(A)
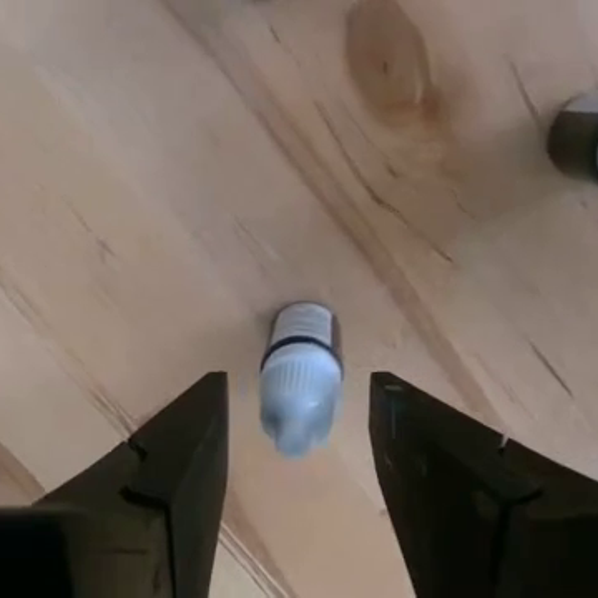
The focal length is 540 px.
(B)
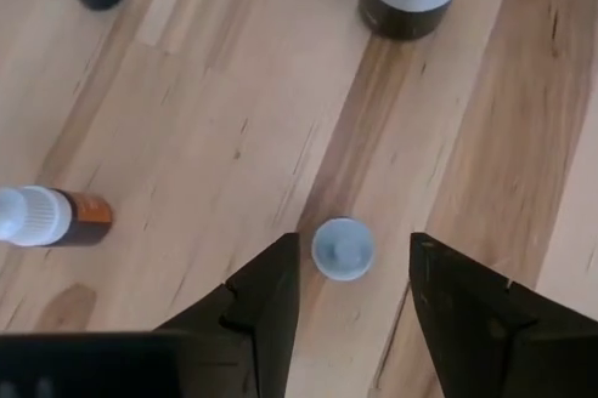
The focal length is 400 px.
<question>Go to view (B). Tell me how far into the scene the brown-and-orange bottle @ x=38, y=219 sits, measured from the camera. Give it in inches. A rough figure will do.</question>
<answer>4 inches.</answer>
